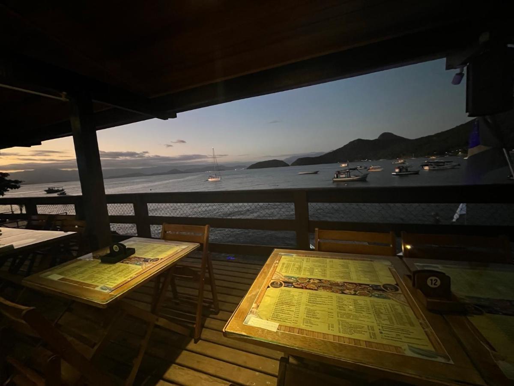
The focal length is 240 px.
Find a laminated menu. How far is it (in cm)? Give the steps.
Pixel: (343, 304)
Edge pixels: (267, 284), (446, 354)
Size in the image = sqrt((446 - 267)**2 + (354 - 284)**2) = 192 px
Physical size ~ 49.8 cm
Depth = focal length * physical size / size in the image = 240 * 49.8 / 192 = 62.2 cm
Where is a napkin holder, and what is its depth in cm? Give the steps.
Pixel: (434, 291)
Edge pixels: (412, 273), (463, 312)
Size in the image = sqrt((463 - 412)**2 + (312 - 273)**2) = 64 px
Physical size ~ 16.3 cm
Depth = focal length * physical size / size in the image = 240 * 16.3 / 64 = 61.1 cm
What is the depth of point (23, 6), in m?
0.782
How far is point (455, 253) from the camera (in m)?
0.815
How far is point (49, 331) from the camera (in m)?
0.592
